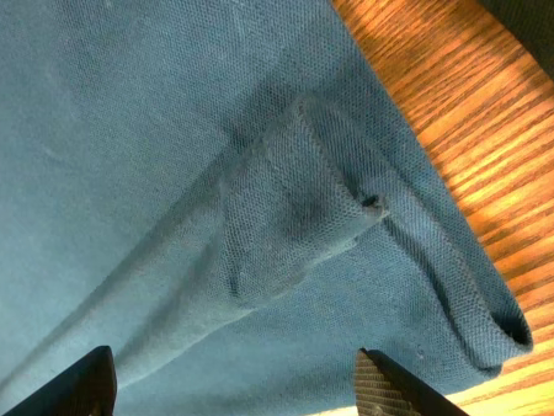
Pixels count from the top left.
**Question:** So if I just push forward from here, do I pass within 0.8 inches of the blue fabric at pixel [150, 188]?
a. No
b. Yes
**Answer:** a. No

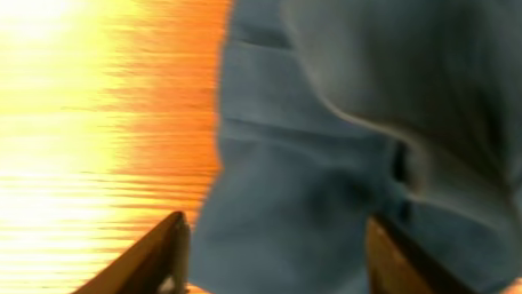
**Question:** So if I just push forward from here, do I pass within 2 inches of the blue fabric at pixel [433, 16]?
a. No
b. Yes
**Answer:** a. No

